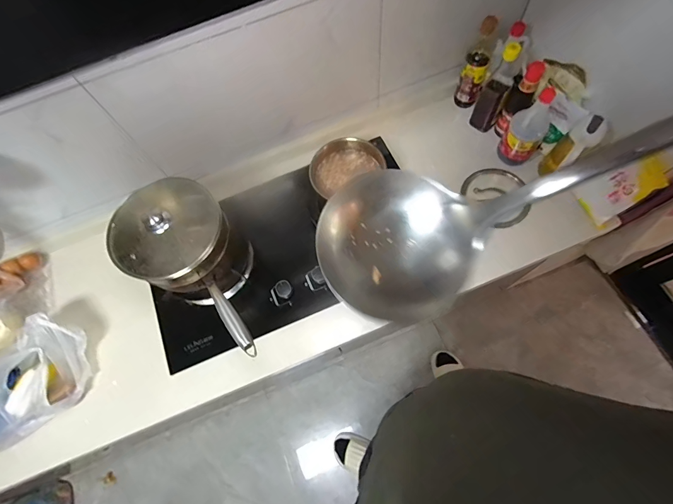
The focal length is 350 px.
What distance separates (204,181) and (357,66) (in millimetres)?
507

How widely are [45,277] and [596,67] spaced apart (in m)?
1.771

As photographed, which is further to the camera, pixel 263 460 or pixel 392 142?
pixel 263 460

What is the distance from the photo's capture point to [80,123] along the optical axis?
755mm

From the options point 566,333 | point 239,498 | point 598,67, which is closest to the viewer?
point 598,67

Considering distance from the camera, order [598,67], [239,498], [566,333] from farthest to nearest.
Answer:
[566,333], [239,498], [598,67]

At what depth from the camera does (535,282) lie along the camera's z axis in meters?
1.789

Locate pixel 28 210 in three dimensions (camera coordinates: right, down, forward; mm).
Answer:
(-790, -108, 903)

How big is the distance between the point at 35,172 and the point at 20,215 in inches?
6.44

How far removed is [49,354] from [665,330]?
238.4 centimetres

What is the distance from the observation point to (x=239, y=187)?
1.026 metres

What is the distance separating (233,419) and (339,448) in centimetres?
49.5

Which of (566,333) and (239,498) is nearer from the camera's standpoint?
(239,498)

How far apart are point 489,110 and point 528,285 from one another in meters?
1.110

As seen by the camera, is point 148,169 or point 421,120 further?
point 421,120

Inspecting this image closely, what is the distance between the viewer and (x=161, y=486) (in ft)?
5.336

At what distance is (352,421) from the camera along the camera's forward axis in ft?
5.340

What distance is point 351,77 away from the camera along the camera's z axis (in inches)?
35.86

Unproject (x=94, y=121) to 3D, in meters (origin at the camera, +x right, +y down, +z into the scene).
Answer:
(-0.522, -0.282, 0.760)

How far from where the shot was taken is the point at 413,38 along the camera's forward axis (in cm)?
86.6

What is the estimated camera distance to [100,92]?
71.3 cm

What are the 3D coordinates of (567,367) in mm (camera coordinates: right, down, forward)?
(1085, 541, 1641)

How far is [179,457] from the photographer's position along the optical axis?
1634 millimetres
